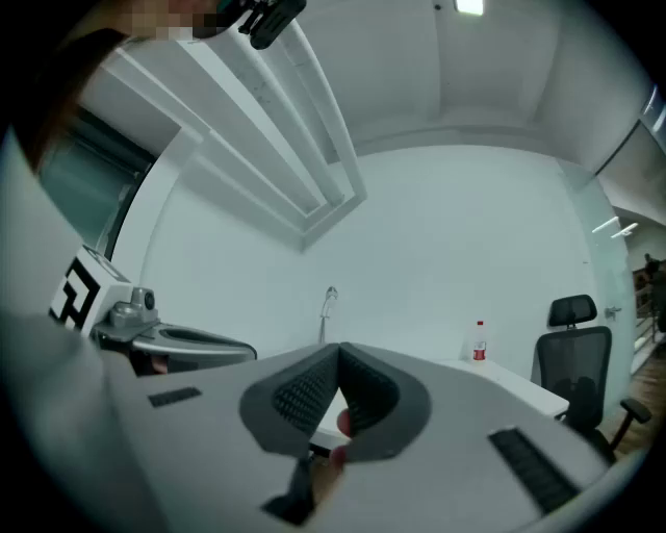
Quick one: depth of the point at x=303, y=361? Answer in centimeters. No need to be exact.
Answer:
8 cm
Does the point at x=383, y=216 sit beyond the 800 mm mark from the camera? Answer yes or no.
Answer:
Yes
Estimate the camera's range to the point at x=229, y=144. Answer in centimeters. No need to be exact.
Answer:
66 cm
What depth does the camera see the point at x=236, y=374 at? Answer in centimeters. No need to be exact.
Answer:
5 cm
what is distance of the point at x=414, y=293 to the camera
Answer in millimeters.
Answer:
849 mm
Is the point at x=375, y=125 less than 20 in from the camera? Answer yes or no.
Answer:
No
